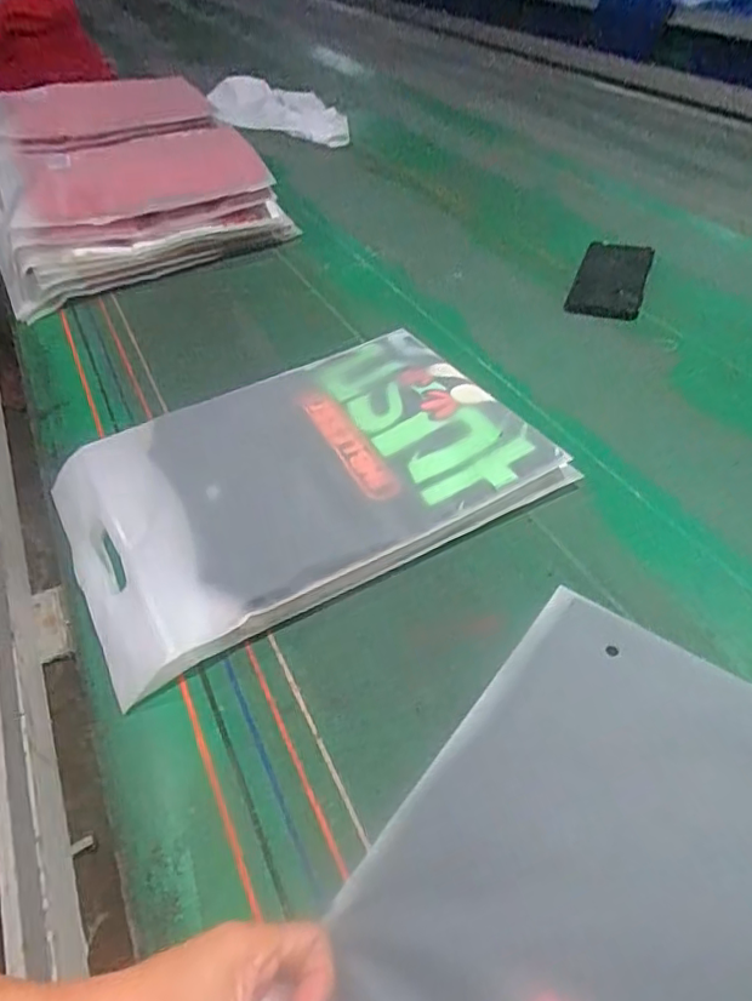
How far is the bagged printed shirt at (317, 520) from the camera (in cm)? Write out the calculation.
Edges: (113, 690), (571, 456)
True span ≈ 41.7 cm
Span in the image = √((571 - 113)² + (690 - 456)²) = 514 px
Focal length ≈ 680 px
Distance from the camera = focal length · true span / span in the image = 680 · 41.7 / 514 = 55.2 cm
